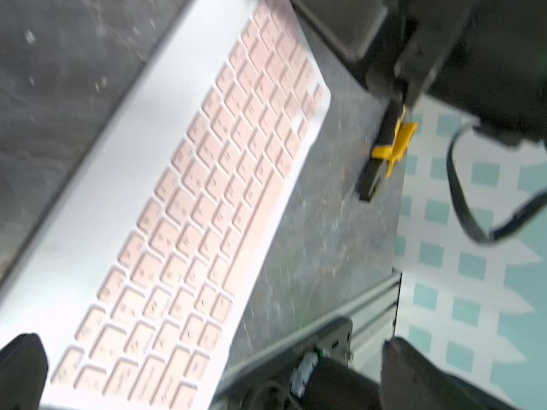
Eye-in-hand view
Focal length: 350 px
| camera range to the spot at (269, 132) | 237 millimetres. |
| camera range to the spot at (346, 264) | 407 millimetres. |
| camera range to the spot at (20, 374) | 84 millimetres. |
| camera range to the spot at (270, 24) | 219 millimetres. |
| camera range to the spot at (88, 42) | 124 millimetres. |
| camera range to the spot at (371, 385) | 320 millimetres. |
